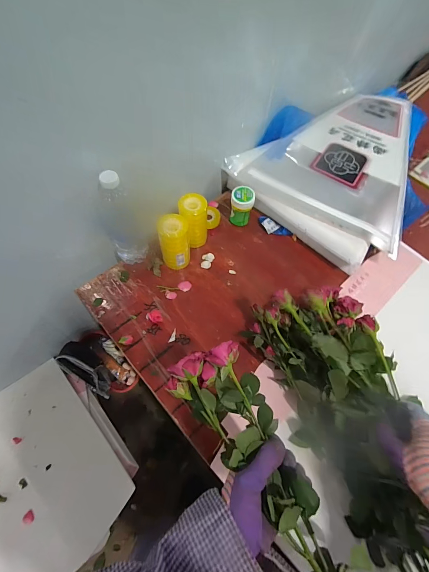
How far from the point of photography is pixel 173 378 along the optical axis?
37.3 cm

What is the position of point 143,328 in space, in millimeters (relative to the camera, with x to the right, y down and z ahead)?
(-145, 86, 598)

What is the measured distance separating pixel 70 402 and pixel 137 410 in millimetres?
552

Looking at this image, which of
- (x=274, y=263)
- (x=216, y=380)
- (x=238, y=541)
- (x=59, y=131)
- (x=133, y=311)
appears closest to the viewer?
(x=238, y=541)

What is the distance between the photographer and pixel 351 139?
2.618 ft

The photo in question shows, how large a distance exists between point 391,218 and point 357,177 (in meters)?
0.13

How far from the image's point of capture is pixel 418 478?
0.35m

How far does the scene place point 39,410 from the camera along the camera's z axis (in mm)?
757

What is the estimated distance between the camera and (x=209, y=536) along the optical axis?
30.4cm

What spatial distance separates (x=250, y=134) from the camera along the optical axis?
0.72 metres

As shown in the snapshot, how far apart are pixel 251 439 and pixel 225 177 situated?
0.64 metres

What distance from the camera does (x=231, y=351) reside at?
0.38m

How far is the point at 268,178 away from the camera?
0.73m

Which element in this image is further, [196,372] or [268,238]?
[268,238]

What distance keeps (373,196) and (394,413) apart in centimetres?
52.6

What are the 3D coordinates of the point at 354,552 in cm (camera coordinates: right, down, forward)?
(17.2, 32.6, 36.0)

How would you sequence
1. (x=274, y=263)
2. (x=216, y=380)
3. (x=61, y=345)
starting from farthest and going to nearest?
(x=61, y=345), (x=274, y=263), (x=216, y=380)

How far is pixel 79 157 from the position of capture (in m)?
0.49

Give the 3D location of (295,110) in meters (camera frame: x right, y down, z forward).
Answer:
(0.203, -0.440, 0.739)

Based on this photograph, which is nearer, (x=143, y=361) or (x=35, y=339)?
(x=143, y=361)

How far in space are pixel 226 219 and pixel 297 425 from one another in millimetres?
489

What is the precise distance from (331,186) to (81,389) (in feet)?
2.76

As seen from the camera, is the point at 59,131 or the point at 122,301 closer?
the point at 59,131
